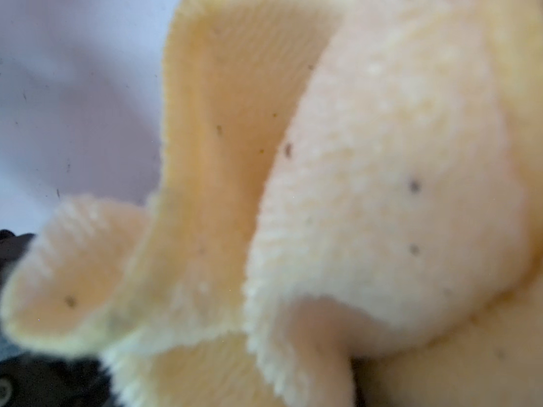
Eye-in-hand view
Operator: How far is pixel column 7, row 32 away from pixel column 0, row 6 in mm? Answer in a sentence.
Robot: As the crow flies, pixel column 7, row 32 to pixel column 0, row 6 is 14 millimetres.
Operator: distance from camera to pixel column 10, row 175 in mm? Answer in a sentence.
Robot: The z-distance from the camera to pixel column 10, row 175 is 313 millimetres.
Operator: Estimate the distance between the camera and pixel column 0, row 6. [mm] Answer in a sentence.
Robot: The depth at pixel column 0, row 6 is 225 millimetres.
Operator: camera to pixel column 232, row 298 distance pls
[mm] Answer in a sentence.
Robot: The distance from the camera to pixel column 232, row 298 is 74 millimetres.
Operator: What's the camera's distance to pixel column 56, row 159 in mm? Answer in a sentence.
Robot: Pixel column 56, row 159 appears at a camera distance of 236 millimetres.
